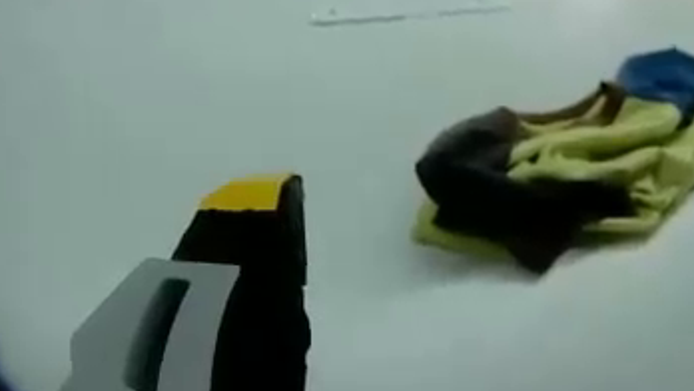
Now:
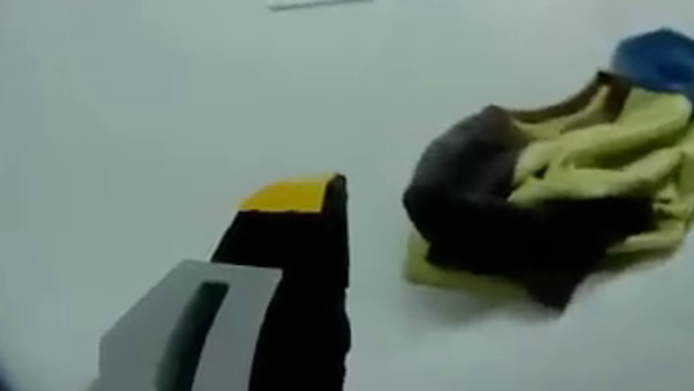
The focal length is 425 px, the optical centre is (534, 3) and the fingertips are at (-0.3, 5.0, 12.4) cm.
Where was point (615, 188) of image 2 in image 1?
[594, 174]
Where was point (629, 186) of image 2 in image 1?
[607, 174]
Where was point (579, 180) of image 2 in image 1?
[564, 166]
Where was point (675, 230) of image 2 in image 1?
[650, 217]
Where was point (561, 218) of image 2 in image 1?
[544, 193]
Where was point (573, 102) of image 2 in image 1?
[576, 108]
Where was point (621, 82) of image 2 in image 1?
[617, 92]
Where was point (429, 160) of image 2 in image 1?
[438, 144]
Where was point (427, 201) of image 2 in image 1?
[433, 170]
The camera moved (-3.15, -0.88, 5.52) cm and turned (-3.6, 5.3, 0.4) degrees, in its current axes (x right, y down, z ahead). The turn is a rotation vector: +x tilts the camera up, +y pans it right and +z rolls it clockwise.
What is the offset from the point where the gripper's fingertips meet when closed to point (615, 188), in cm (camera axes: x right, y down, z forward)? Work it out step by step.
Match in image 1: (594, 174)
Lens distortion: large, but it has little effect on this depth
Without the rotation = (594, 174) rotated by (3.6, -5.3, -0.4) degrees = (554, 142)
Shift in x = 554 - 615 = -61 px
Pixels from centre = 554 - 534 = 20 px
Depth = (focal length * move right - pixels from centre * move ahead) / shift = (425 * (-3.15) - 20 * 5.52) / (-61) = (-1338.75 - 110.4) / (-61) = -1449.15 / (-61) = 23.8 cm
Right of the camera ~ 4.9 cm
Down from the camera ~ 11.3 cm
Offset = (right, down, depth) - fingertips = (4.9, 11.3, 23.8) - (-0.3, 5.0, 12.4) = (5.2, 6.3, 11.4) cm
Between the fingers? no
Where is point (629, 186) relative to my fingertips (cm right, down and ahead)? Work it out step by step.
Match in image 1: (607, 174)
Lens distortion: large, but it has little effect on this depth
Without the rotation = (607, 174) rotated by (3.6, -5.3, -0.4) degrees = (567, 142)
Shift in x = 567 - 629 = -62 px
Pixels from centre = 567 - 534 = 33 px
Depth = (focal length * move right - pixels from centre * move ahead) / shift = (425 * (-3.15) - 33 * 5.52) / (-62) = (-1338.75 - 182.16) / (-62) = -1520.91 / (-62) = 24.5 cm
Right of the camera ~ 6.0 cm
Down from the camera ~ 11.5 cm
Offset = (right, down, depth) - fingertips = (6.0, 11.5, 24.5) - (-0.3, 5.0, 12.4) = (6.3, 6.5, 12.1) cm
Between the fingers? no
